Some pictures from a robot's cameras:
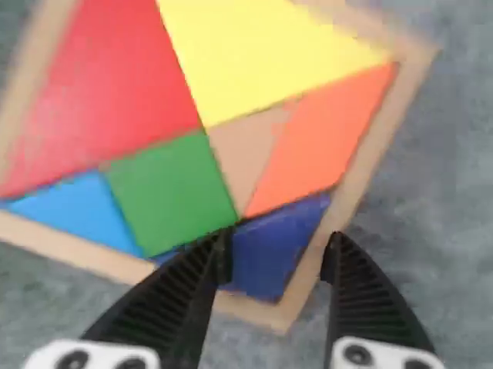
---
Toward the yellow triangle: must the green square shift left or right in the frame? right
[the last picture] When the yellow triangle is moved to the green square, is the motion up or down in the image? down
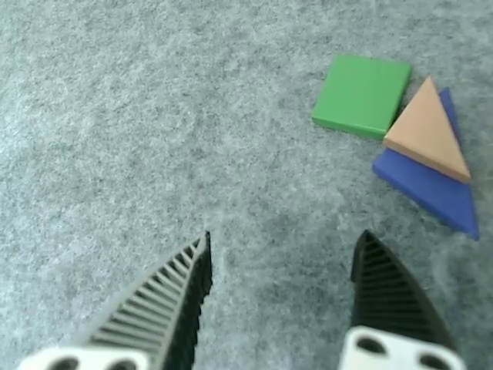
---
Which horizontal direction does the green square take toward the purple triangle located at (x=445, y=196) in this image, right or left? right
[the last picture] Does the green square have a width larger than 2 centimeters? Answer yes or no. yes
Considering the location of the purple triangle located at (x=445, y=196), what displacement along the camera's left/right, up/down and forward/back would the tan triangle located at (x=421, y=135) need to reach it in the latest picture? 0.8 centimeters right; 2.5 centimeters down; 0.3 centimeters back
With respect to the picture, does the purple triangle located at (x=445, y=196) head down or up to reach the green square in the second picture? up
